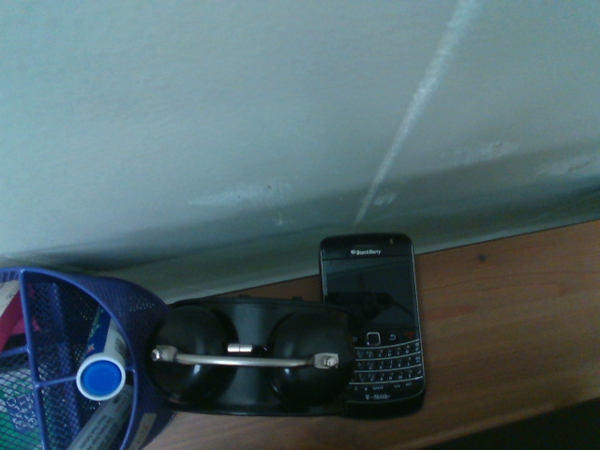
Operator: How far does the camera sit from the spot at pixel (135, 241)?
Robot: 28.6 centimetres
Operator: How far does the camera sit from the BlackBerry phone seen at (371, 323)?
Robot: 33.6 centimetres
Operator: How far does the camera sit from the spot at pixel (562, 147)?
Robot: 27.2 centimetres
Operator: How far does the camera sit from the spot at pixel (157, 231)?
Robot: 27.4 centimetres
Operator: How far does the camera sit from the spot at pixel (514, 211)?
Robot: 43.9 centimetres
